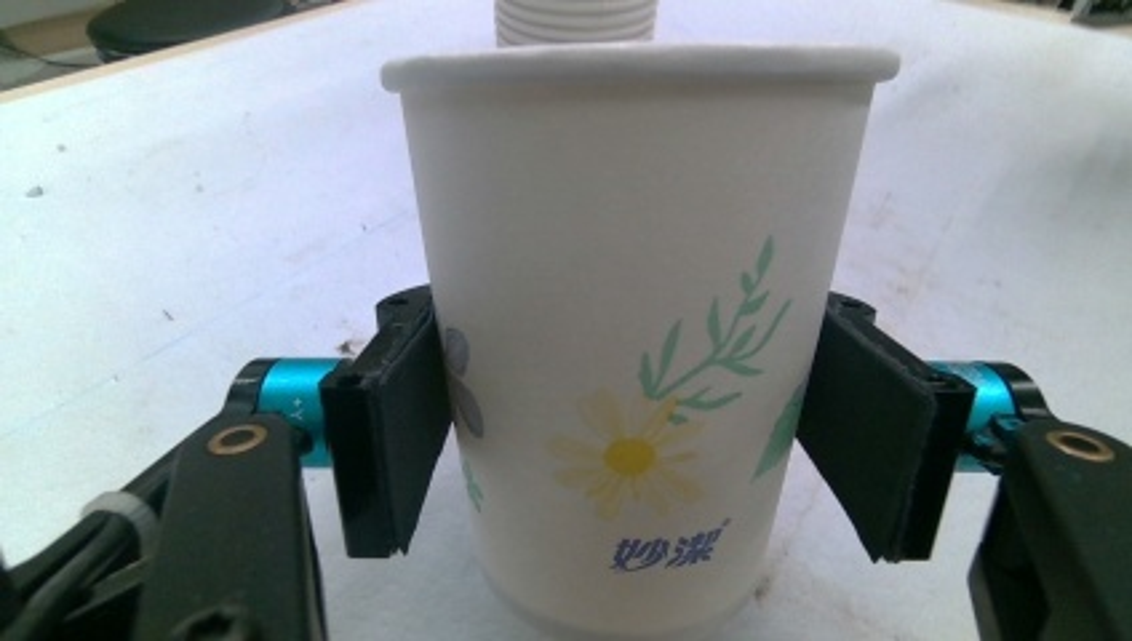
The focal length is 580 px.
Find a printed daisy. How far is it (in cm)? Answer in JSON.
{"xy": [626, 463], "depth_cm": 6.9}
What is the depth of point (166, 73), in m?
0.292
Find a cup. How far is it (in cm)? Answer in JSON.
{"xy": [634, 169], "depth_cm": 5.6}
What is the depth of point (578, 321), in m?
0.063
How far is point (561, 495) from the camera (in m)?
0.073
